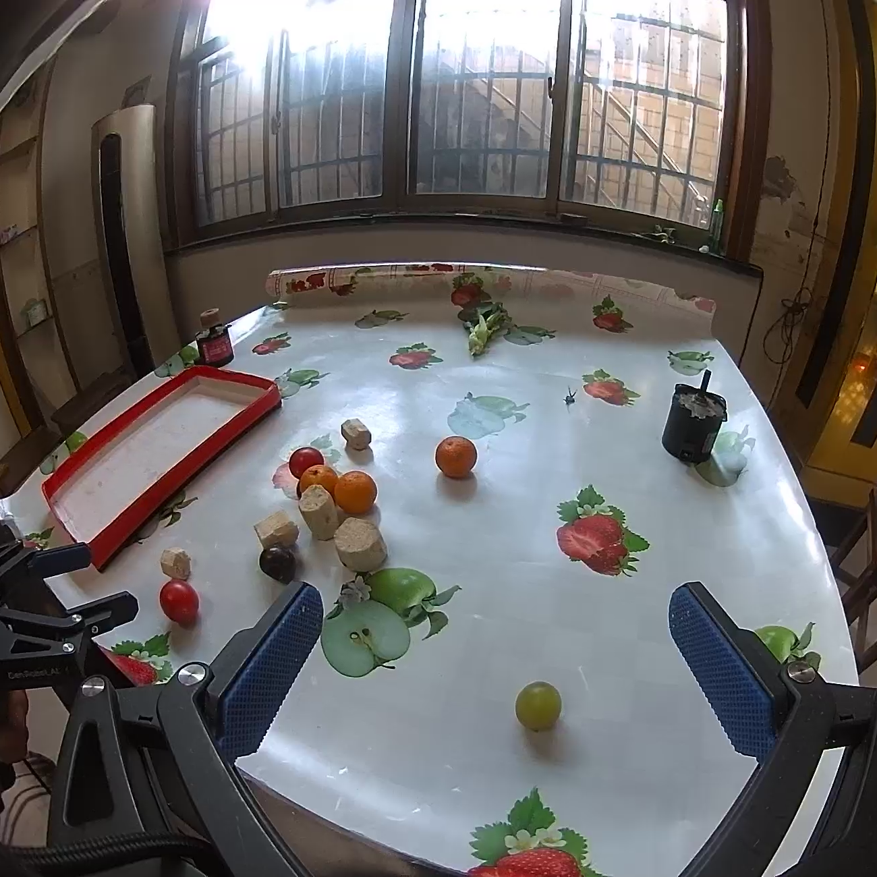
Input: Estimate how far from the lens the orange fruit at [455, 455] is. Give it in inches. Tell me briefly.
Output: The estimated depth of the orange fruit at [455, 455] from the camera is 13.8 inches.
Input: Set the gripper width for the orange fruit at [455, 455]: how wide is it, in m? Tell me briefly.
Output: The real-world width of the orange fruit at [455, 455] is close to 0.036 metres.
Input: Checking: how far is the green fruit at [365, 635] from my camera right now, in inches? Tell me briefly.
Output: Relative to the camera, the green fruit at [365, 635] sits at a depth of 9.5 inches.
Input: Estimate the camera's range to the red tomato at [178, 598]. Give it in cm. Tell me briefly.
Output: The z-distance from the camera to the red tomato at [178, 598] is 21.5 centimetres.
